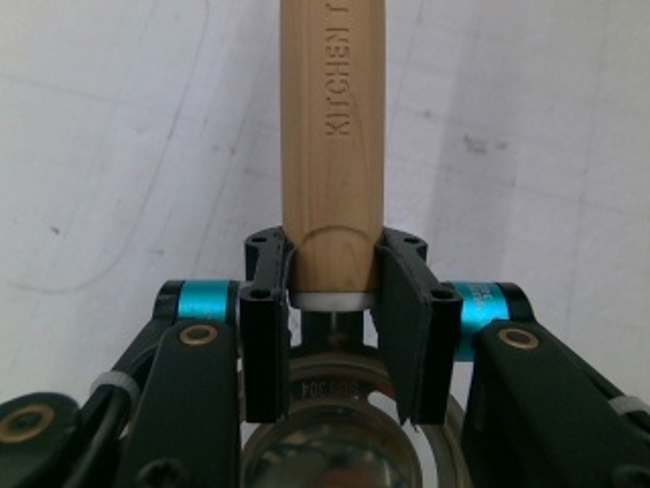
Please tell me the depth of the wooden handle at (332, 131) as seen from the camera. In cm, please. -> 8.6 cm
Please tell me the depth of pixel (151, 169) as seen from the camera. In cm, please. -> 16.0 cm
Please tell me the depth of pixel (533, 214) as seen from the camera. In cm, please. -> 16.2 cm
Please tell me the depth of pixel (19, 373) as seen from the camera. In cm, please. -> 14.1 cm
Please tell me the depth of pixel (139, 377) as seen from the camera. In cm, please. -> 6.6 cm
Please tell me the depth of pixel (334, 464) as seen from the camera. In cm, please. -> 8.5 cm
